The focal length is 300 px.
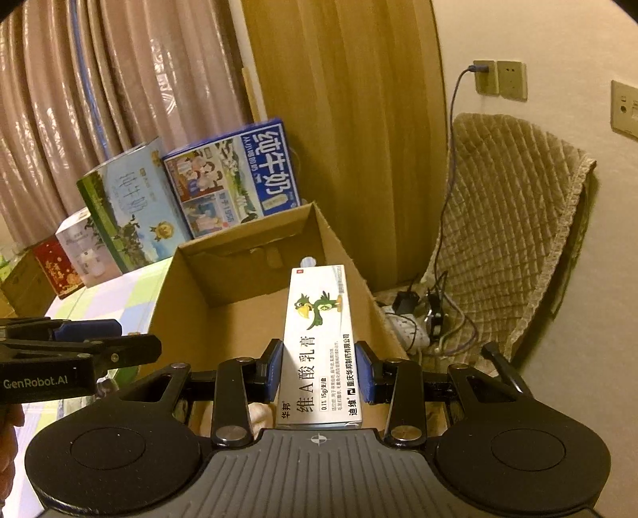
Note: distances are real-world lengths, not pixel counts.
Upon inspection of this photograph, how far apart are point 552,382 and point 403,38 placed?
3.188ft

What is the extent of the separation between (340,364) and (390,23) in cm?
80.7

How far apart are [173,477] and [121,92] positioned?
165.9 centimetres

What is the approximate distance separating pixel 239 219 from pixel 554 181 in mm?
662

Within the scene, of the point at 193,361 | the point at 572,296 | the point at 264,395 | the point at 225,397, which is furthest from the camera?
the point at 572,296

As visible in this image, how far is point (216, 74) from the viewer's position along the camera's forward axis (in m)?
1.135

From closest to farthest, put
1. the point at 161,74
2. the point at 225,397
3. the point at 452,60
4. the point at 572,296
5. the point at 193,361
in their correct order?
the point at 225,397
the point at 193,361
the point at 572,296
the point at 452,60
the point at 161,74

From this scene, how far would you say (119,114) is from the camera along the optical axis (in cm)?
107.1

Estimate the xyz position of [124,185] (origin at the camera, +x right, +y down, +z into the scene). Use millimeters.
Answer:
(-413, -192, 516)

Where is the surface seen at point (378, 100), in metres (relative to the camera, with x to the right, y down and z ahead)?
(0.153, -0.447, 0.657)

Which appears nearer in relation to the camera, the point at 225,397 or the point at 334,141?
the point at 225,397

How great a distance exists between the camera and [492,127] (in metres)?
0.511

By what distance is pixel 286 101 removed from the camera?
2.011 feet

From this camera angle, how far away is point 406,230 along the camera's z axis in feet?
2.970

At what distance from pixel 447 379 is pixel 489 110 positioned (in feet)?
2.384

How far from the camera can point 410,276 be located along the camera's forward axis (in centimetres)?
101.4

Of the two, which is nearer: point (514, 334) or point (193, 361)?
point (193, 361)

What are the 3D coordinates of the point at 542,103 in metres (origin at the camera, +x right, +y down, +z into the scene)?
(0.437, -0.337, 0.384)

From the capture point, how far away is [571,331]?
0.482 m

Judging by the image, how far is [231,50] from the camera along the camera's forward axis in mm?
1070

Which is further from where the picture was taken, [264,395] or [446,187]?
[446,187]

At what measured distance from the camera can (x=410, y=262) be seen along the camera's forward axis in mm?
981

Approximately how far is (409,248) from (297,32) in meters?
0.724
